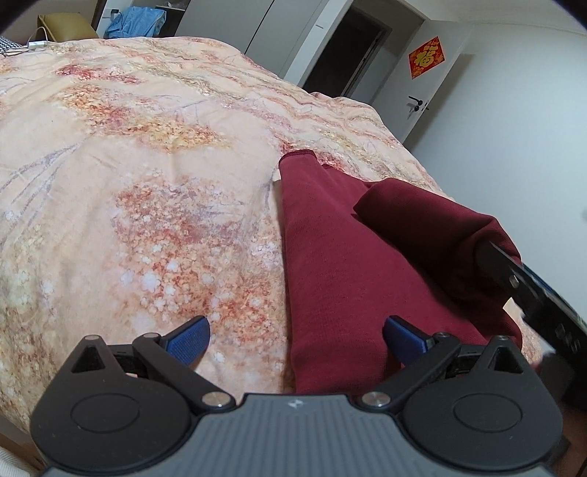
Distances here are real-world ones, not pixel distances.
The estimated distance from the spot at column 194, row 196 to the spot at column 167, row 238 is 55 millimetres.
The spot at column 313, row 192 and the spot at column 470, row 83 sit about 2711 millimetres from each other.
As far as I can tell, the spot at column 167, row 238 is 159 millimetres from the camera.
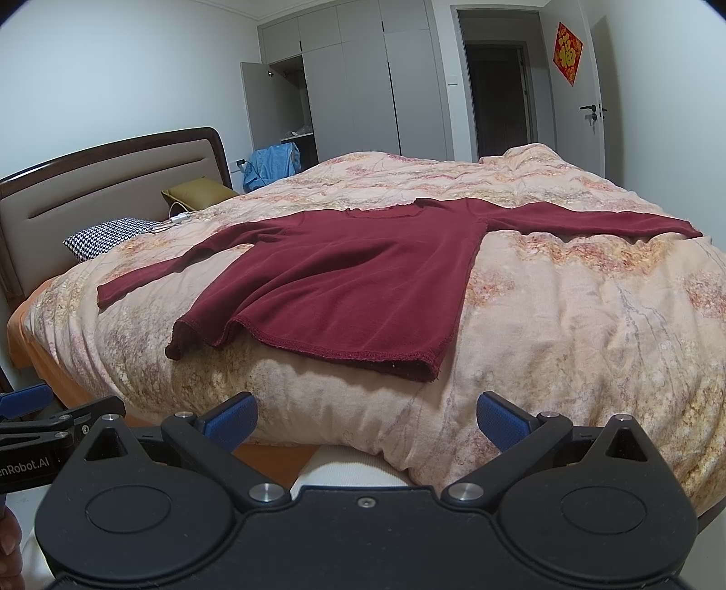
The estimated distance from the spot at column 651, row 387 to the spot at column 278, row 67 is 3880 millimetres.
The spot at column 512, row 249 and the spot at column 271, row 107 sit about 3414 millimetres from each other.
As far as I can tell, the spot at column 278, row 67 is 2787 millimetres from the camera.
